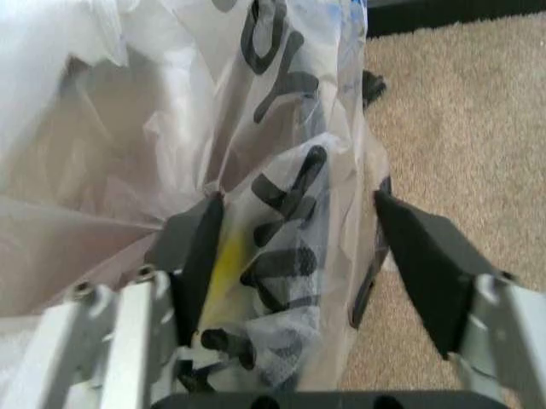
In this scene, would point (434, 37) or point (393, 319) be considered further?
point (434, 37)

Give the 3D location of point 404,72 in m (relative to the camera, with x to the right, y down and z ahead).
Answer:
(0.199, -0.147, 0.407)

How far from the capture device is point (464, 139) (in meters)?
0.37

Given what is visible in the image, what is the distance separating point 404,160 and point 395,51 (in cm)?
14.2

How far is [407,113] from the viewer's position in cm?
38.7

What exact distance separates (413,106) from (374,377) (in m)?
0.28

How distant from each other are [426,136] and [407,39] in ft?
0.43

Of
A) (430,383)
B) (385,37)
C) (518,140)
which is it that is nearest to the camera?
(430,383)

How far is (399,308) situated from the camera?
1.020ft

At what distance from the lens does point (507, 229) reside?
1.068ft

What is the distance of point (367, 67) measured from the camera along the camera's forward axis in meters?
0.42

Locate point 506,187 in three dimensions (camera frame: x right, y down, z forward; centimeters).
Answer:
(29.5, -1.7, 34.2)

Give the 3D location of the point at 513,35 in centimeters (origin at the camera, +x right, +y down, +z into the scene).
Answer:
(36.1, -18.9, 40.7)

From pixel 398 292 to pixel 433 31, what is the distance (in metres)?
0.31

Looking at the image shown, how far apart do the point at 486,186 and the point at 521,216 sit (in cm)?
4.4

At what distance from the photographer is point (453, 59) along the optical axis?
0.41 m

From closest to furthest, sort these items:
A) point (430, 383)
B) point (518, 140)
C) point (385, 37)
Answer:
point (430, 383), point (518, 140), point (385, 37)

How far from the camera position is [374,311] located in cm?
31.4

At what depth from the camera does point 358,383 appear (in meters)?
0.30

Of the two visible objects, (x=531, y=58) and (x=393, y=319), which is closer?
(x=393, y=319)

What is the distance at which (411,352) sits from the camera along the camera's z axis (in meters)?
0.30

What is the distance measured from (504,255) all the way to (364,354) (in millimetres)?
187

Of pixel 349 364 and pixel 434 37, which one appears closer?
pixel 349 364
